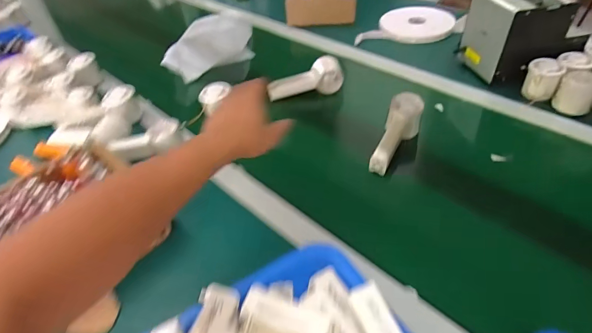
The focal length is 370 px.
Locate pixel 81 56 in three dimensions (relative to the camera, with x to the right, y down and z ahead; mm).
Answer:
(-482, -246, 825)

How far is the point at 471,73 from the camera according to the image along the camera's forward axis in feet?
2.507

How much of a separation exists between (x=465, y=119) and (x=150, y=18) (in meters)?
1.501

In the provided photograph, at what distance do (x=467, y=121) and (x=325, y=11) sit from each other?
46.6cm

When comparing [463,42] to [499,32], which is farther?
[463,42]

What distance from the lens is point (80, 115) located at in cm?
70.3

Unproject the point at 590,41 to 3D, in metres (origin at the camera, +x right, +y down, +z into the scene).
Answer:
(0.551, -0.233, 0.686)

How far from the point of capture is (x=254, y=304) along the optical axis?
0.380 m

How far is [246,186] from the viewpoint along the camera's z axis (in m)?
0.575

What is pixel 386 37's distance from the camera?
90.3cm

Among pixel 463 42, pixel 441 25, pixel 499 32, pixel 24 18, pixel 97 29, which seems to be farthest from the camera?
pixel 97 29

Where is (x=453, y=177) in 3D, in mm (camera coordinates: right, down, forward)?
(346, 24, 807)

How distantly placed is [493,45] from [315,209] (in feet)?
1.459

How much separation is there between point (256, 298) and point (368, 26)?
78.8 cm

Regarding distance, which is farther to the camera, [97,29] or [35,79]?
[97,29]

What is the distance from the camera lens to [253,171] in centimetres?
70.2

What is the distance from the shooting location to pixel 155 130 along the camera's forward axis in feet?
2.040

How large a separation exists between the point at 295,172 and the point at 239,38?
0.397 m

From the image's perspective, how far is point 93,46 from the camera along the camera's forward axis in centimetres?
175.9

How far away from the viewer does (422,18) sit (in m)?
0.915

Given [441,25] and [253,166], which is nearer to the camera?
[253,166]

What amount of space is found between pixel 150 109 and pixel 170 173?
485 millimetres

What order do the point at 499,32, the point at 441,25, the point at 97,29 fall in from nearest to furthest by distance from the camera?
the point at 499,32
the point at 441,25
the point at 97,29
